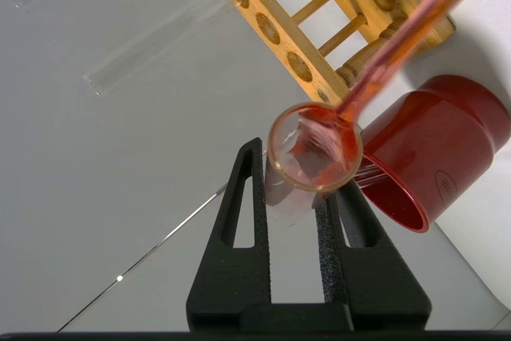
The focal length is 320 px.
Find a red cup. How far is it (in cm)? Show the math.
Location: (433, 140)
Opposite edges: (390, 106), (470, 185)
Apparent size = √((470 - 390)² + (185 - 106)²) = 112 px
Real size ≈ 7.3 cm
Distance from the camera = focal length × real size / apparent size = 320 × 7.3 / 112 = 20.9 cm
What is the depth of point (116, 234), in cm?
38.6
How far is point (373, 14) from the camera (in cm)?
22.5
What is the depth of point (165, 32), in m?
0.384
